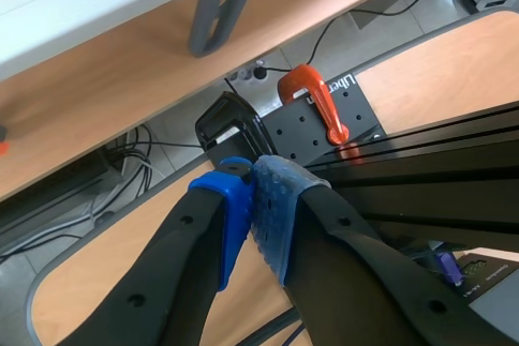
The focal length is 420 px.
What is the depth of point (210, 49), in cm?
45.4
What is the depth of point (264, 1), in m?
0.487
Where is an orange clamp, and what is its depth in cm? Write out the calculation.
Position in the image: (302, 77)
Edge pixels: (287, 74), (348, 135)
Apparent size = √((348 - 287)² + (135 - 74)²) = 86 px
Physical size ≈ 10.1 cm
Distance from the camera = focal length × physical size / apparent size = 420 × 10.1 / 86 = 49.3 cm
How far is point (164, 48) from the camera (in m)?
0.465
